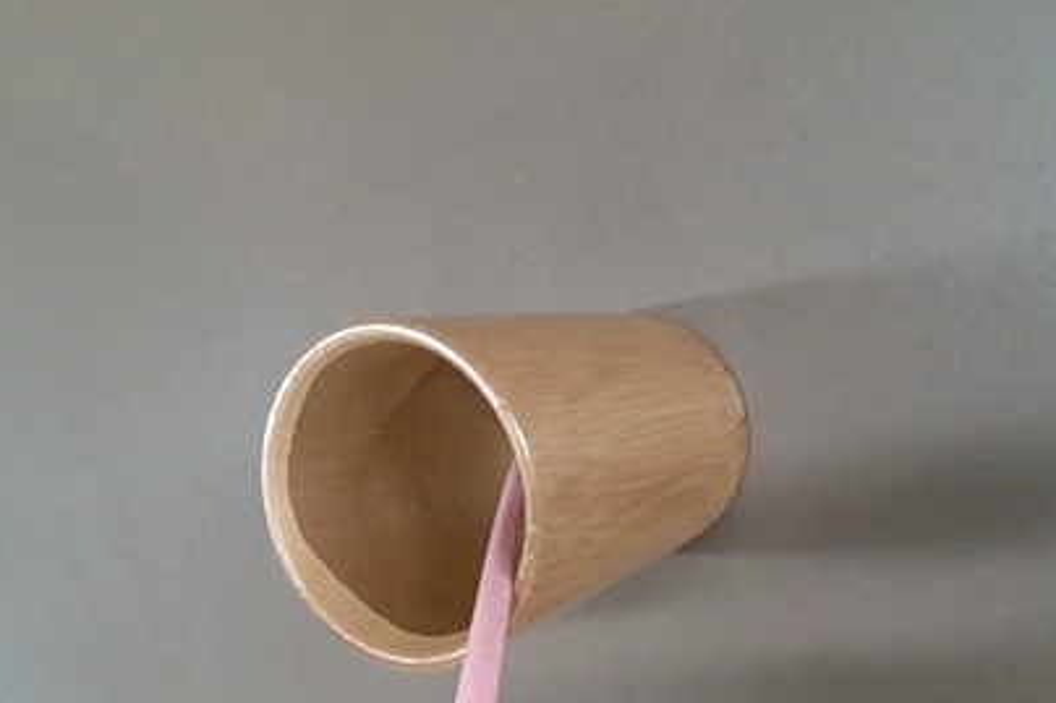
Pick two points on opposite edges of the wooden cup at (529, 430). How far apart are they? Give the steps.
Physical span ~ 13.7 cm
Edge pixels: (281, 556), (703, 342)
Span in pixels = sqrt((703 - 281)**2 + (556 - 342)**2) = 473 px
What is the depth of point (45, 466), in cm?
50.1
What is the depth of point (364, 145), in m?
0.37
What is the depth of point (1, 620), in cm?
54.3
